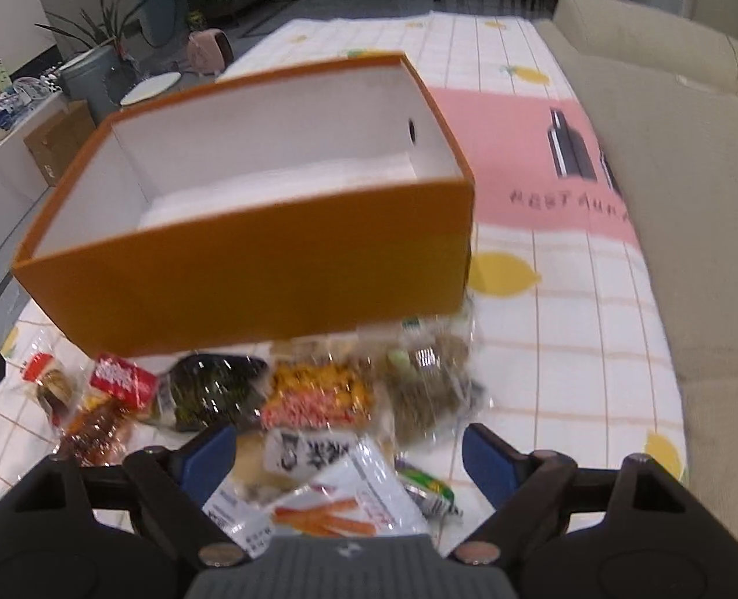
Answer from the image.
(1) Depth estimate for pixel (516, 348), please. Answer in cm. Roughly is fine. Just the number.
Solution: 28
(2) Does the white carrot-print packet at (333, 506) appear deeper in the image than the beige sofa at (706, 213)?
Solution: No
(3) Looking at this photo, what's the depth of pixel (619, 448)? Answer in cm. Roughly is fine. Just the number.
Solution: 22
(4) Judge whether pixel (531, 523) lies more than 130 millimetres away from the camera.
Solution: No
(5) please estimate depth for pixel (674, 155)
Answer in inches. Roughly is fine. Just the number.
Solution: 17
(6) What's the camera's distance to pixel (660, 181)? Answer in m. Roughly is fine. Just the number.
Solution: 0.40
